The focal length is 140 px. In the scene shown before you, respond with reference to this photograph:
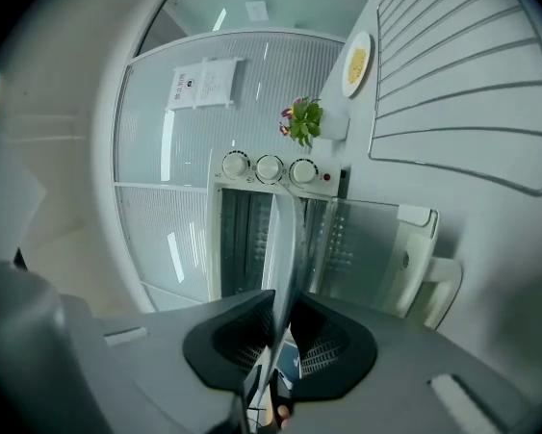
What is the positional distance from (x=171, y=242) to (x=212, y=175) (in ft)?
3.515

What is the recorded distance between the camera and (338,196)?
298 mm

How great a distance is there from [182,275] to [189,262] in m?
0.209

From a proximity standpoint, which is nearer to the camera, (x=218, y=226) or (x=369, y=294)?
(x=369, y=294)

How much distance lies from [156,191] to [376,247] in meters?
1.256

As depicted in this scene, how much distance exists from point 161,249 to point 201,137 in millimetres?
965

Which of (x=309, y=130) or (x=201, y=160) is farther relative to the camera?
(x=201, y=160)

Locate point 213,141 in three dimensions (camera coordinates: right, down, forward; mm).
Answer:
(-344, -440, 787)

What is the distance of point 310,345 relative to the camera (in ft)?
0.244

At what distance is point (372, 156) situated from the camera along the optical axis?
0.176 metres

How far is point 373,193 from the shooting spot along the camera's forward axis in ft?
0.562

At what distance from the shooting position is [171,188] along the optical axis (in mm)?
896

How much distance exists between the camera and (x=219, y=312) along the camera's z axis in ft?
0.215

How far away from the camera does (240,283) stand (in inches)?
17.38

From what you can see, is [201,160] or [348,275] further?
[201,160]

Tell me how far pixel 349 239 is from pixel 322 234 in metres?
0.060

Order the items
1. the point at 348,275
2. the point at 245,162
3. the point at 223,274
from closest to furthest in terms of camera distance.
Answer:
the point at 348,275, the point at 245,162, the point at 223,274

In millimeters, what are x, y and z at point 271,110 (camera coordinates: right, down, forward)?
(-10, -588, 705)

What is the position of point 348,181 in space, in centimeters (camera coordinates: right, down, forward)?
(14.9, -7.0, 25.3)

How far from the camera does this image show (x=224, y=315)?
6.4cm

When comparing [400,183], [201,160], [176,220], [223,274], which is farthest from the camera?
[176,220]

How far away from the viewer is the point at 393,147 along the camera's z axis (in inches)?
5.12

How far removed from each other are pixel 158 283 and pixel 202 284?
1.982 feet
